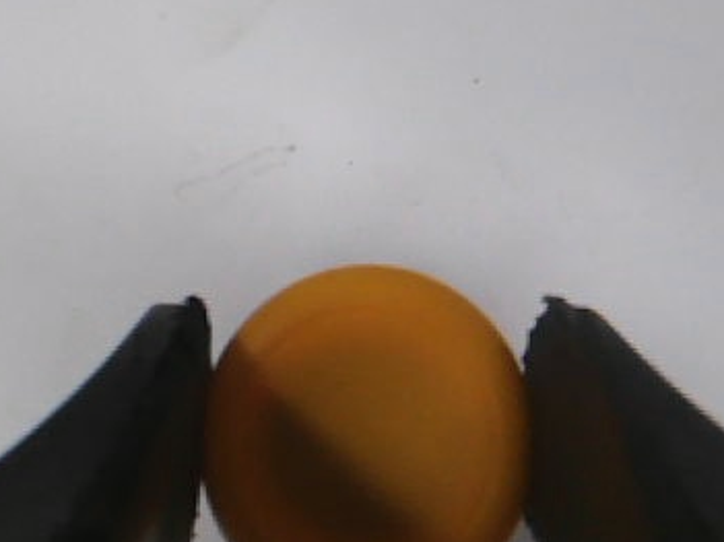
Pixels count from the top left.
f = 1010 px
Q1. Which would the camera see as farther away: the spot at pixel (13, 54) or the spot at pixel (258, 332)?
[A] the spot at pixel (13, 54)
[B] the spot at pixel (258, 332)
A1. A

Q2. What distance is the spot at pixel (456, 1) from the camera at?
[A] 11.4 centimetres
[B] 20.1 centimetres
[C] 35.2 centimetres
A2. B

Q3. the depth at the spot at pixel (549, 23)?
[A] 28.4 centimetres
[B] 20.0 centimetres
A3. B

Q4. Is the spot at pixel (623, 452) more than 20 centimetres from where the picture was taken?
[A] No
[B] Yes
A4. A

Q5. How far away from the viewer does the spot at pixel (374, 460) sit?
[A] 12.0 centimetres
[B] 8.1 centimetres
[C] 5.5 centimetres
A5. A

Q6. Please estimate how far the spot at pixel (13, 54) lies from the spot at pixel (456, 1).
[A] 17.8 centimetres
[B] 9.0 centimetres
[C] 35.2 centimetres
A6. B

